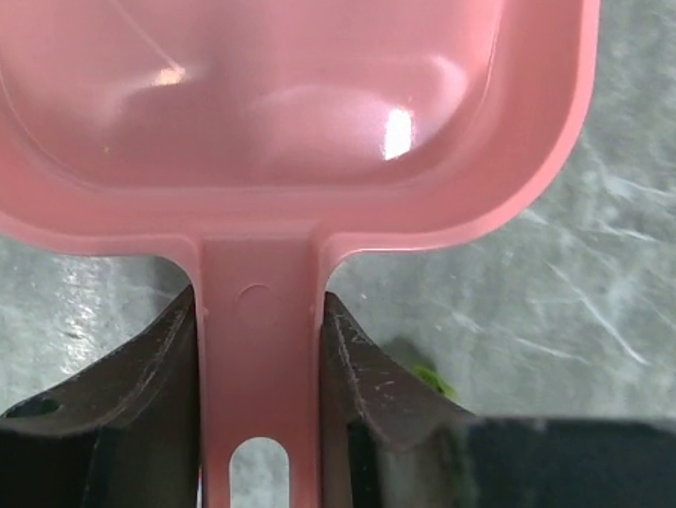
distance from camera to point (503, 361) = 18.9 cm.
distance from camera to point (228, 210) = 12.7 cm.
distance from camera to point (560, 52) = 12.4 cm.
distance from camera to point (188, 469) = 11.0 cm.
